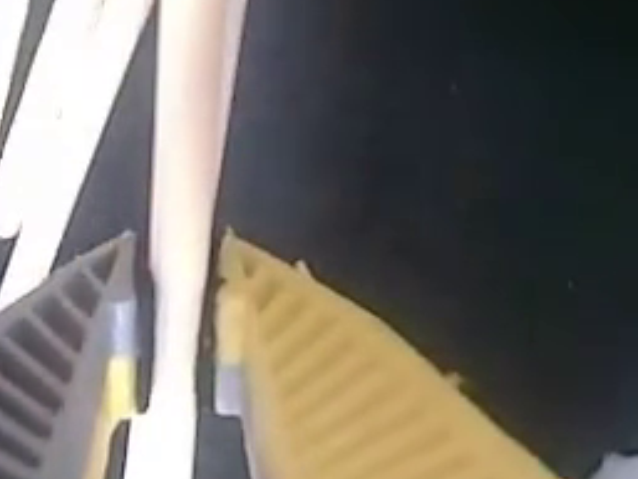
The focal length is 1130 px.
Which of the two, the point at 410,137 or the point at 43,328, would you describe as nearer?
the point at 43,328

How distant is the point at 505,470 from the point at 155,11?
3.24 inches

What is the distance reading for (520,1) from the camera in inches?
6.11

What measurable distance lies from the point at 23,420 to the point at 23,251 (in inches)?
2.90

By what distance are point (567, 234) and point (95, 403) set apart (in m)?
0.092

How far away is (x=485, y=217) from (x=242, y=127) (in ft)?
0.134

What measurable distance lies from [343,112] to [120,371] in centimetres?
5.9

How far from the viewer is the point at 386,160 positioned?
0.169 metres

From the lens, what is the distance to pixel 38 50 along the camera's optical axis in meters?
0.153

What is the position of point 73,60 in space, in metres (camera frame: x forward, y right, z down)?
(0.154, -0.034, -0.025)

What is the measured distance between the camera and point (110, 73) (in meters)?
0.156

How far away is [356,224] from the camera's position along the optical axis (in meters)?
0.175

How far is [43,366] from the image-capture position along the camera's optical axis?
109mm

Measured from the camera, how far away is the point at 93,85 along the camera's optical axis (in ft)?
0.513

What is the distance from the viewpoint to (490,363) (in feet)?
0.636

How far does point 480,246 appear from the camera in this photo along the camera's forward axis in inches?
7.06

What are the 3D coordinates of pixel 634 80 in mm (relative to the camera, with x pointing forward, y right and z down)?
(164, 46, -23)

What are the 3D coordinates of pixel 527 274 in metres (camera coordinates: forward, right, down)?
(0.183, 0.033, 0.005)

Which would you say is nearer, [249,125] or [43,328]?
[43,328]

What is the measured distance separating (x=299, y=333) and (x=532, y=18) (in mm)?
65
